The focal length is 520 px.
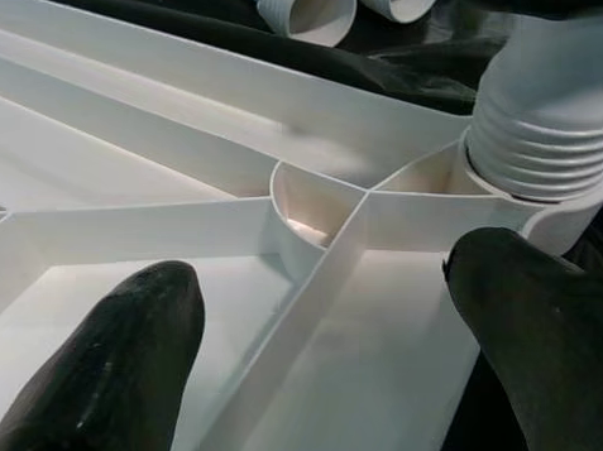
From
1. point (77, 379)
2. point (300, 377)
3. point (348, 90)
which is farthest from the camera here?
point (348, 90)

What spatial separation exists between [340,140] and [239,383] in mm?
129

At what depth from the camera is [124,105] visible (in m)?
0.221

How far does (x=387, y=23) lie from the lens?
0.978ft

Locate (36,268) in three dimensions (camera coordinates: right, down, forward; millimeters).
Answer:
(-97, 16, 185)

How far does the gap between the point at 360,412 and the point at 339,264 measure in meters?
0.046

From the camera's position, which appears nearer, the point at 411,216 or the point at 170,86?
the point at 411,216

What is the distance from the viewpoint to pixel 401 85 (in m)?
0.241

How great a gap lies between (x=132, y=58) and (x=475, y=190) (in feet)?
0.618

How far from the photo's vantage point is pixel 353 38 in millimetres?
293

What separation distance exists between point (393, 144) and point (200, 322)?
147 mm

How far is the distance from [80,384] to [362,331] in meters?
0.109

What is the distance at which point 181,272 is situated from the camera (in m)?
0.091

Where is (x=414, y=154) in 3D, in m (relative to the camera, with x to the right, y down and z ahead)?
(0.048, -0.030, 0.219)

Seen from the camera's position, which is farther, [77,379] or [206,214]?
[206,214]

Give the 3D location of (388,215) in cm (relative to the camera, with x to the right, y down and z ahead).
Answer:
(2.9, -0.4, 17.5)

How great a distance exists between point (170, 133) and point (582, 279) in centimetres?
17.5

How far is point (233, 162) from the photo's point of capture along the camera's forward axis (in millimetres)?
204

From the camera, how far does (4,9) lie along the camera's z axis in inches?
11.39

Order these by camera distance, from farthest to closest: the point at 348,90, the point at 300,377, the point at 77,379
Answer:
1. the point at 348,90
2. the point at 300,377
3. the point at 77,379

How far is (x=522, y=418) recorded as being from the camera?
8.1 cm

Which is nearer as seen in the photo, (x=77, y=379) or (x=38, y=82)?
(x=77, y=379)

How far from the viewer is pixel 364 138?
228 mm
